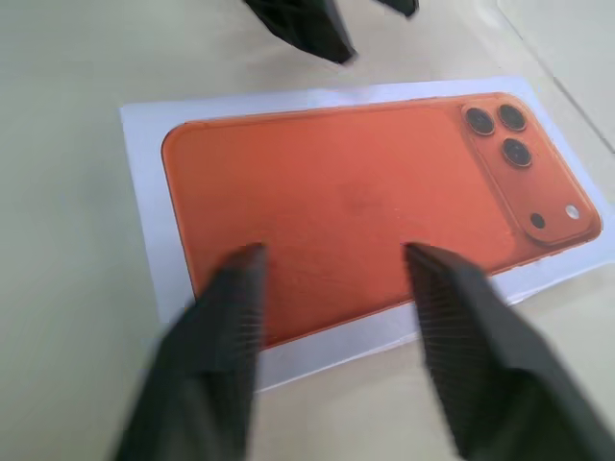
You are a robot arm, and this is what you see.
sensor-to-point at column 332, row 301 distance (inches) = 4.5
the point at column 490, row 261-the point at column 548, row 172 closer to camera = point at column 490, row 261
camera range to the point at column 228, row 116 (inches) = 5.7
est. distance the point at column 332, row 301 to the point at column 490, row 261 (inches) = 2.8
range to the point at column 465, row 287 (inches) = 2.8
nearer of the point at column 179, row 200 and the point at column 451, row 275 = point at column 451, row 275
